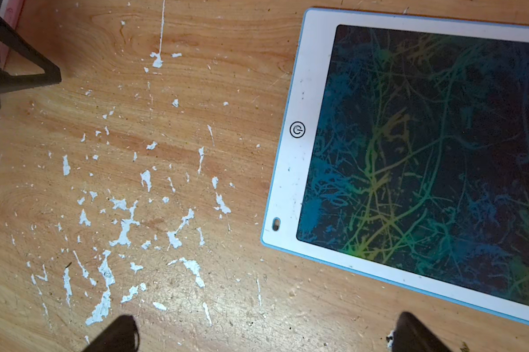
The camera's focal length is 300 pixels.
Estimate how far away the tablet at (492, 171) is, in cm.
19.9
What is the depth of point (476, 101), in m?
0.215
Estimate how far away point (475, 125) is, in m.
0.214
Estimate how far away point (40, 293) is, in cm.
30.8
